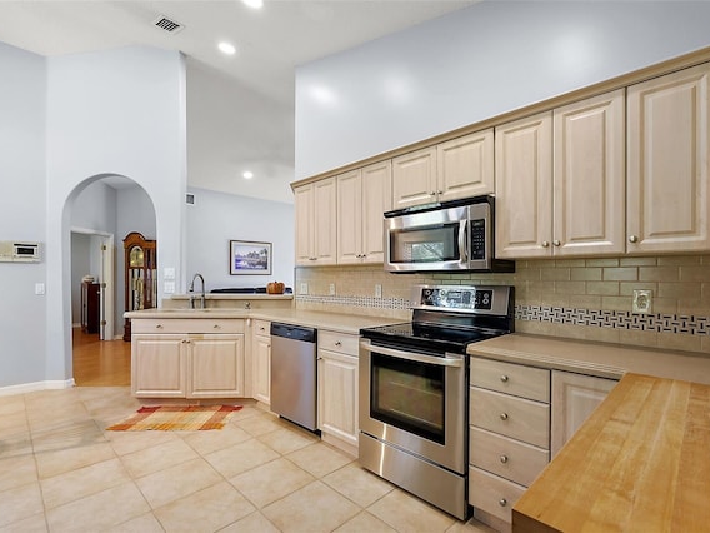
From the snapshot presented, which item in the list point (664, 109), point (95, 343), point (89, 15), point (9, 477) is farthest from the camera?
point (95, 343)

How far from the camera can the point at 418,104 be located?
3009 millimetres

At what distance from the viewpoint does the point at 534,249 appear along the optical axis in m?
2.00

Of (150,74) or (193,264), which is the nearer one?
(150,74)

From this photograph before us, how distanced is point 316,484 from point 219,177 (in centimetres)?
659

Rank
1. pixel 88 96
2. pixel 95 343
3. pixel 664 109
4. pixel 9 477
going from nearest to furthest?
pixel 664 109 < pixel 9 477 < pixel 88 96 < pixel 95 343

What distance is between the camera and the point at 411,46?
309 cm

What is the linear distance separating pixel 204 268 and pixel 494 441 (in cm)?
728

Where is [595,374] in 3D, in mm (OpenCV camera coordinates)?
(983, 441, 1478)

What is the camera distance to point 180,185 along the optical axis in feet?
12.8

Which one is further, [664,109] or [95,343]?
[95,343]

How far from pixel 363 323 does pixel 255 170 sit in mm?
5454

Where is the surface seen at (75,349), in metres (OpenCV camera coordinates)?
(-4.45, 1.33, 5.99)

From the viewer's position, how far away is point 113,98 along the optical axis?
13.1ft

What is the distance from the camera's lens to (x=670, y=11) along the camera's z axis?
6.32 feet

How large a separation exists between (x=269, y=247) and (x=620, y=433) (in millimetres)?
8589

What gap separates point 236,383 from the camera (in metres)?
3.37

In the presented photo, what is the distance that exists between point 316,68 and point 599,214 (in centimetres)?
311

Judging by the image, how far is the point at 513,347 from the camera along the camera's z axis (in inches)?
71.6

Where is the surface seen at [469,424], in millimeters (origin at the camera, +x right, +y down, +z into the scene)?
(582, 802, 1854)

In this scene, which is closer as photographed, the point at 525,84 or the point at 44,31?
the point at 525,84

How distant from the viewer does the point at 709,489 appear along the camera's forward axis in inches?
24.0

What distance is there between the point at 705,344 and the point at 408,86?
2627mm
